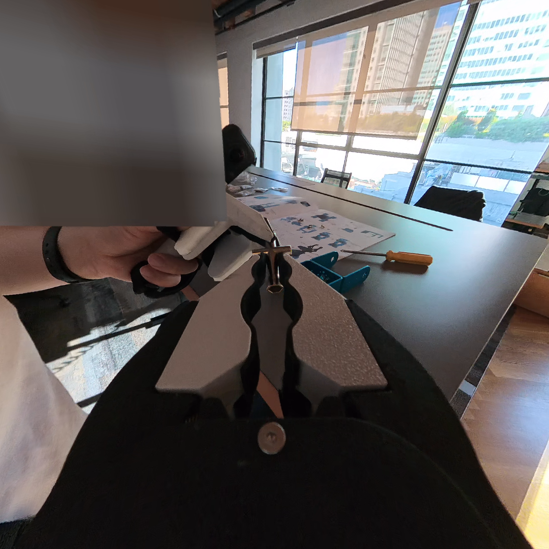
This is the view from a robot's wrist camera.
Range to point [364, 206]? Round it. -> 69 cm.
Depth of the orange-handled screwdriver seen at [395, 257] from the viewer? Round it. -> 37 cm.
What's the distance to point [420, 112] from the camera position? Round it. -> 307 cm.
Could you estimate how far the dark table seen at [449, 298] is from the camera? Round it. -> 30 cm.
